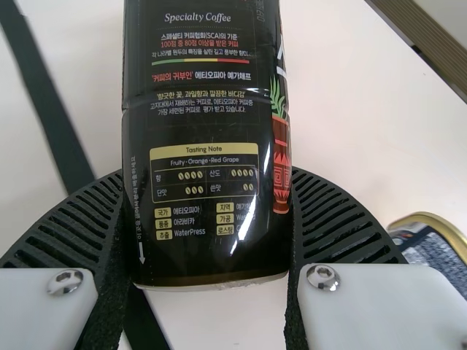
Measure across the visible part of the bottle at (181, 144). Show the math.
Actual span: about 5.6 cm
Opposite edges: (122, 146), (290, 141)
Span in the image = sqrt((290 - 122)^2 + (146 - 141)^2) = 168 px
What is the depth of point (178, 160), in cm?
8.5
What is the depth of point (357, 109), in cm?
24.1
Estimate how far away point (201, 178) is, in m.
0.09
